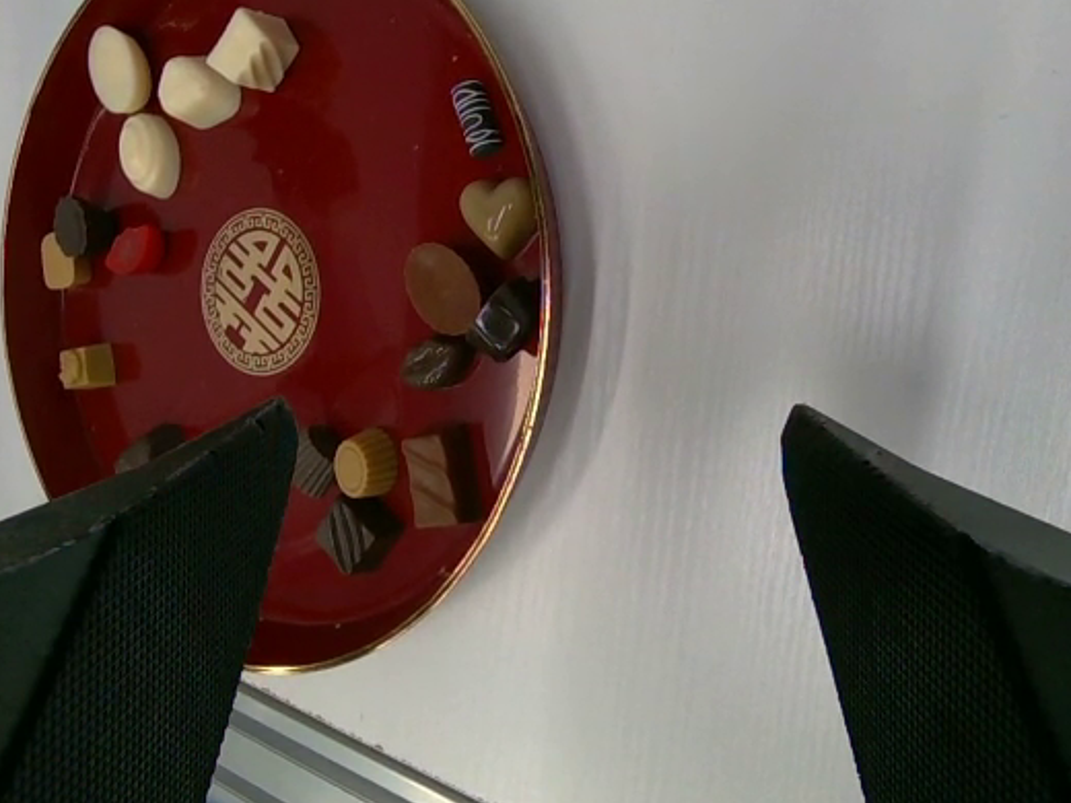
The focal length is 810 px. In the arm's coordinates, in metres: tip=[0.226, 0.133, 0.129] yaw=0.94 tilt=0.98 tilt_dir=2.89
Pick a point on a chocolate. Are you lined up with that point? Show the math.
Chocolate: at (357, 532)
Going straight down, the gripper lands at: (721, 385)
Error right in the picture ≈ -0.132 m
Error up in the picture ≈ -0.058 m
Picture right, in the arm's axes = (cos(yaw), sin(yaw)) = (cos(0.94), sin(0.94)) = (0.590, 0.808)
Picture up, in the arm's axes = (-sin(yaw), cos(yaw)) = (-0.808, 0.590)
Move = error right · picture right + error up · picture up = -0.132 · (0.590, 0.808) + (-0.058) · (-0.808, 0.590) = (-0.031, -0.141) m
Target = tip + move = (0.226, 0.133) + (-0.031, -0.141) = (0.195, -0.008) m
Distance to move = √((-0.031)² + (-0.141)²) = 0.144 m
Lined up (within 0.02 m)? 0.144 ≥ 0.02, so no
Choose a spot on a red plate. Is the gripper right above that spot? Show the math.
Red plate: at (353, 151)
Going straight down, the gripper lands at: (721, 385)
Error right in the picture ≈ -0.143 m
Error up in the picture ≈ 0.086 m
Picture right, in the arm's axes = (cos(yaw), sin(yaw)) = (cos(0.94), sin(0.94)) = (0.590, 0.808)
Picture up, in the arm's axes = (-sin(yaw), cos(yaw)) = (-0.808, 0.590)
Move = error right · picture right + error up · picture up = -0.143 · (0.590, 0.808) + 0.086 · (-0.808, 0.590) = (-0.154, -0.065) m
Target = tip + move = (0.226, 0.133) + (-0.154, -0.065) = (0.072, 0.068) m
Distance to move = √((-0.154)² + (-0.065)²) = 0.167 m
Lined up (within 0.02 m)? 0.167 ≥ 0.02, so no
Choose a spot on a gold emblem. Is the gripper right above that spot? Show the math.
Gold emblem: at (262, 274)
Going straight down, the gripper lands at: (721, 385)
Error right in the picture ≈ -0.194 m
Error up in the picture ≈ 0.039 m
Picture right, in the arm's axes = (cos(yaw), sin(yaw)) = (cos(0.94), sin(0.94)) = (0.590, 0.808)
Picture up, in the arm's axes = (-sin(yaw), cos(yaw)) = (-0.808, 0.590)
Move = error right · picture right + error up · picture up = -0.194 · (0.590, 0.808) + 0.039 · (-0.808, 0.590) = (-0.146, -0.134) m
Target = tip + move = (0.226, 0.133) + (-0.146, -0.134) = (0.080, -0.001) m
Distance to move = √((-0.146)² + (-0.134)²) = 0.198 m
Lined up (within 0.02 m)? 0.198 ≥ 0.02, so no
